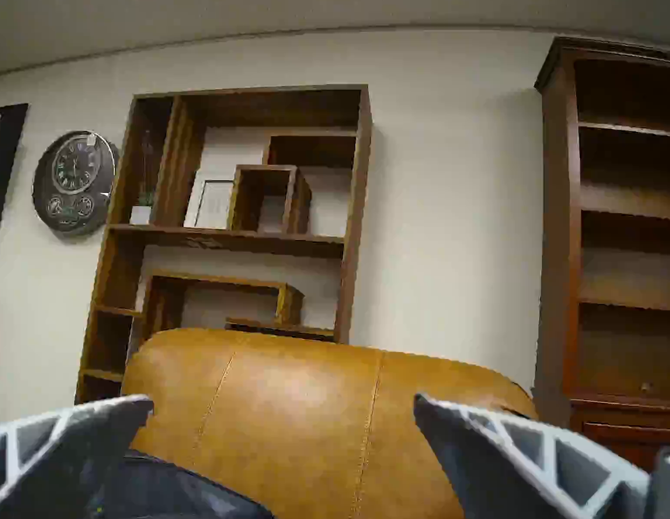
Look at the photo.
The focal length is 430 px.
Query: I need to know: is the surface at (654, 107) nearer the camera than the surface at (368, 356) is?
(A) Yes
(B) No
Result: (B) No
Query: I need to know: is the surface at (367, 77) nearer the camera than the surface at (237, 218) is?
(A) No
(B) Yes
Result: (A) No
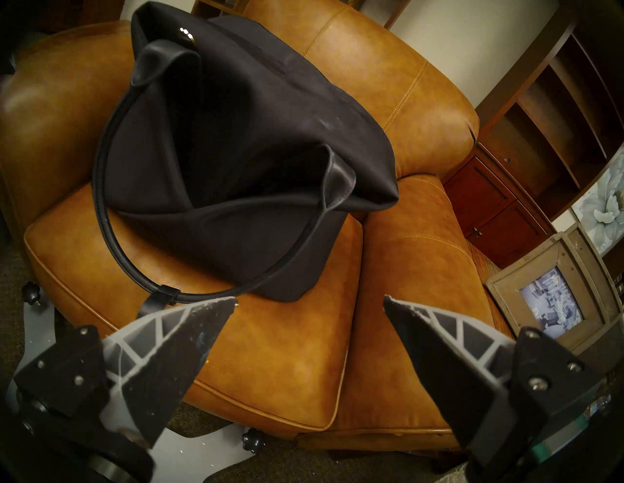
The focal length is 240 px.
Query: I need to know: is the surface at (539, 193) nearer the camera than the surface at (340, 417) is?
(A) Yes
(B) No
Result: (B) No
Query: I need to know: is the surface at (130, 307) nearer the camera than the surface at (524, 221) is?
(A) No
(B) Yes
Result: (B) Yes
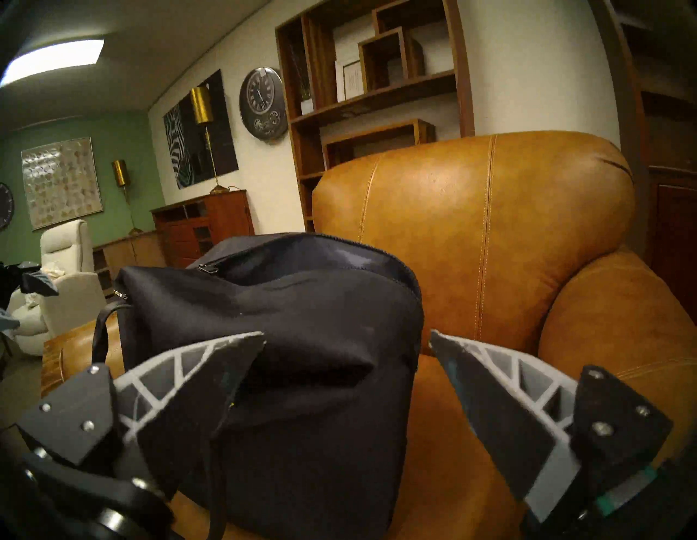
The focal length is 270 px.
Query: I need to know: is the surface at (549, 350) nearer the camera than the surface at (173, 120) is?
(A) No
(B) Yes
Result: (B) Yes
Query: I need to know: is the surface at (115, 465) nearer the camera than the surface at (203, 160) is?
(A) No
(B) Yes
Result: (B) Yes
